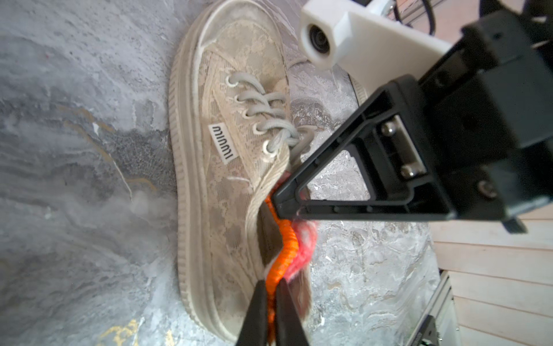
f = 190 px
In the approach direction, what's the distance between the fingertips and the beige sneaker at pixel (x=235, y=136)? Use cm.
Looks like 6 centimeters.
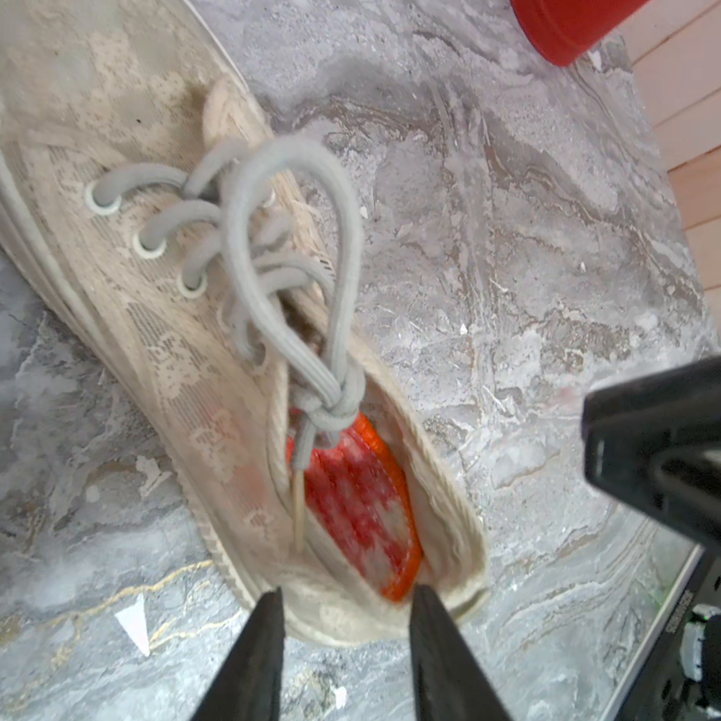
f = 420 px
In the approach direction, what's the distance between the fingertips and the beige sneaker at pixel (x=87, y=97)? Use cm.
Looks like 8 centimeters.
